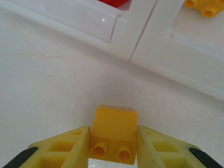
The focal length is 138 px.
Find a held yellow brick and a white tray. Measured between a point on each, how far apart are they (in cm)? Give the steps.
Held yellow brick: pixel (115, 124), depth ≈ 9.6 cm
White tray: pixel (105, 21), depth ≈ 7.8 cm
Gap in the image plane ≈ 6.4 cm
Depth gap = 9.6 − 7.8 = 1.8 cm
Distance = √(gap in the image plane² + depth gap²) = √(6.4² + 1.8²) = 6.6 cm
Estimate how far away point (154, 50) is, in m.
0.079
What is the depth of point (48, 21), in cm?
8.8
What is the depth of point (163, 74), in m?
0.088
